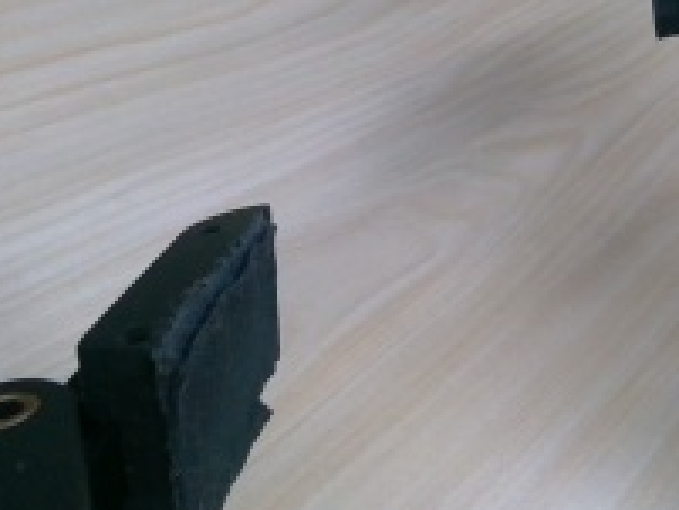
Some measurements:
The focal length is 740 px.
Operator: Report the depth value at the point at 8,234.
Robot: About 25.3 centimetres.
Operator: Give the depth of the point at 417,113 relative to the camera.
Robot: About 33.8 centimetres.
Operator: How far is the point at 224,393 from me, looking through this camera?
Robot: About 8.4 centimetres.
